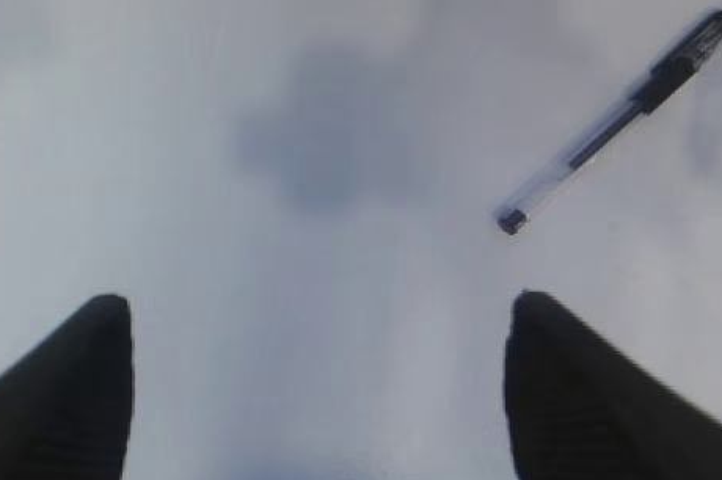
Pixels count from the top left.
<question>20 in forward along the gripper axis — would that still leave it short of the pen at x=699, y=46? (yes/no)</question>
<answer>no</answer>
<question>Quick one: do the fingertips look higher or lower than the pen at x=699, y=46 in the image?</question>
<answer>The fingertips are lower in the image.</answer>
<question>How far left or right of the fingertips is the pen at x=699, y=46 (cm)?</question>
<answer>Best guess: 17.0 cm to the right.</answer>
